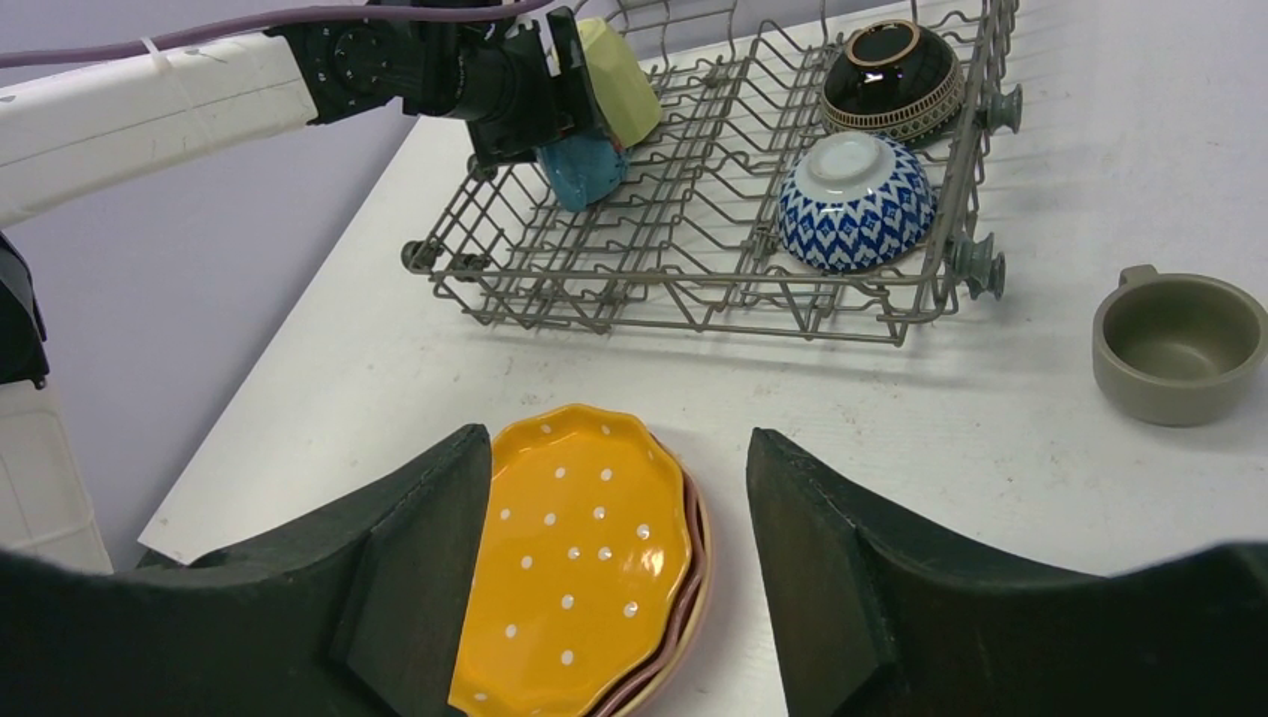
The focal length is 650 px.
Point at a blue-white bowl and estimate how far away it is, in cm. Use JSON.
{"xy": [856, 193], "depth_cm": 44.2}
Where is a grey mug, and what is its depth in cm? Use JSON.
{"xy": [1182, 324], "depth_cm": 33.2}
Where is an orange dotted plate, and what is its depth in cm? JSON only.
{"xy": [583, 560], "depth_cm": 38.8}
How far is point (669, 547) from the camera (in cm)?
36.5
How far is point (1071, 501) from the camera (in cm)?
33.3
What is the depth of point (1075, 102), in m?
0.470
